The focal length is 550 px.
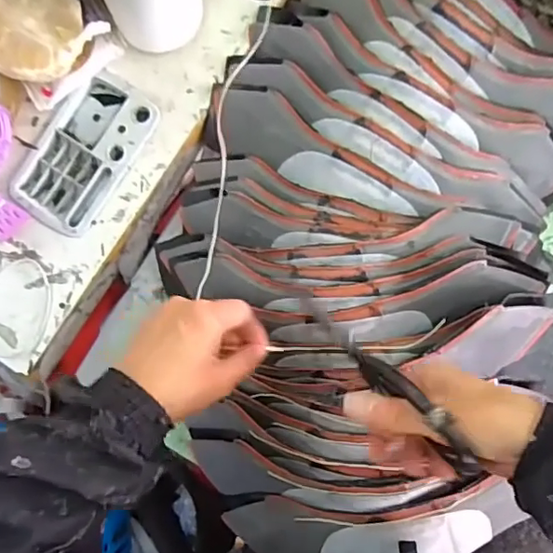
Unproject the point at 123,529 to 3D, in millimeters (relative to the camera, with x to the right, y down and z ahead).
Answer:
(-167, 276, 554)

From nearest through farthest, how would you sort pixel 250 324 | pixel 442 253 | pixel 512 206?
pixel 250 324 < pixel 442 253 < pixel 512 206

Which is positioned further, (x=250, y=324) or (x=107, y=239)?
(x=107, y=239)

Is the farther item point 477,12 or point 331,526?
point 477,12

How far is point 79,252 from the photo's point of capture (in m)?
0.517

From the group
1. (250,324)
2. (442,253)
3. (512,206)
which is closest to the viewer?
(250,324)

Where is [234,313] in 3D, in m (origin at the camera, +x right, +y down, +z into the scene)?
(-0.030, 0.028, 0.377)

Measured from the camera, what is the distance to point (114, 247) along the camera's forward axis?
52.2cm

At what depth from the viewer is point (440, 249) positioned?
0.463 m

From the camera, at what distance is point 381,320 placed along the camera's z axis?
45.6 cm

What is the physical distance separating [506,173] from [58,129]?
0.414 meters

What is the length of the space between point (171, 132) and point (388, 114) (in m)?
0.198

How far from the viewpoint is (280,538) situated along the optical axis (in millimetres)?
450

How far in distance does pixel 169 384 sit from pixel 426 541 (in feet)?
0.838

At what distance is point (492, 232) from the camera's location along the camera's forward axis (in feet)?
1.540

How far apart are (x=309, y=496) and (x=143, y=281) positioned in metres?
0.262

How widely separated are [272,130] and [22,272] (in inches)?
10.50

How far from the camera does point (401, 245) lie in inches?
18.29

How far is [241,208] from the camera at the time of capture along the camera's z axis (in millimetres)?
515

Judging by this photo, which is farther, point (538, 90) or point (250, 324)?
point (538, 90)

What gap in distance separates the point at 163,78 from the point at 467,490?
0.457 meters

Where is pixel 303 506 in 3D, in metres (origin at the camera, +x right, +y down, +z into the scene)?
(0.023, 0.197, 0.439)

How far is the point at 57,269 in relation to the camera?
51.6 cm
